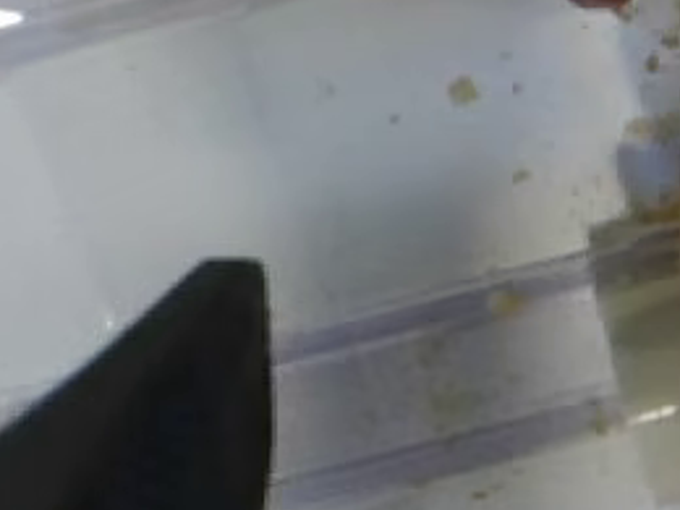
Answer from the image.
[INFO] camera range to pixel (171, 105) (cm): 25
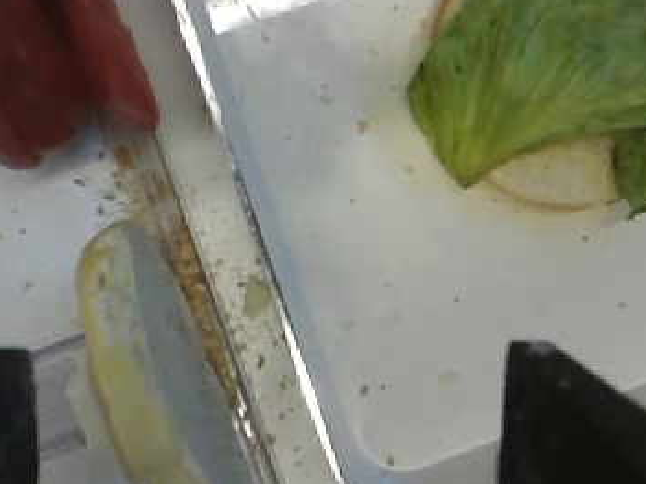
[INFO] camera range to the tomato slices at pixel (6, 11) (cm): 23
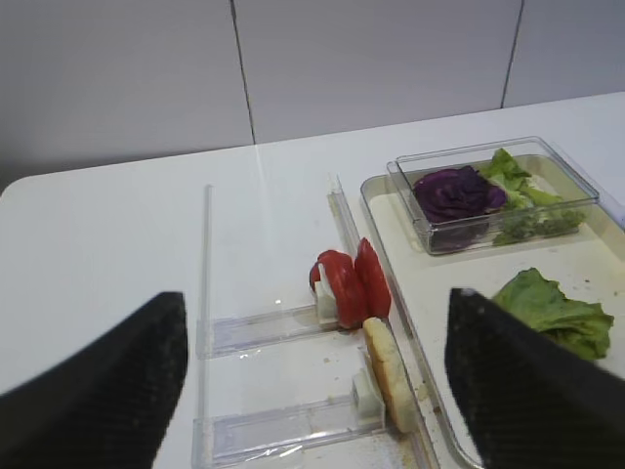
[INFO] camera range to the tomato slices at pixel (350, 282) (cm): 44
